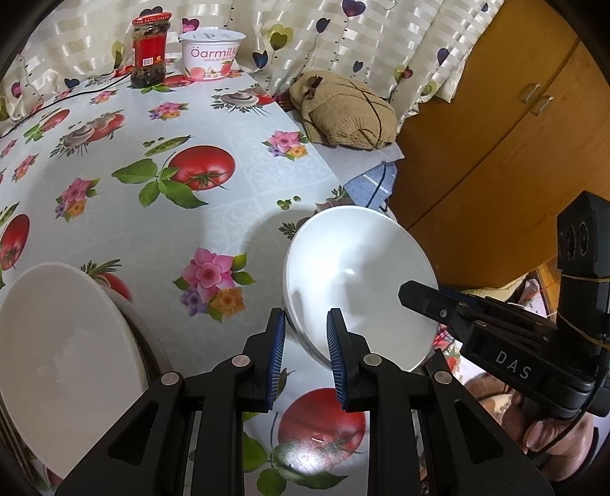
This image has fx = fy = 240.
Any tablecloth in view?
Yes
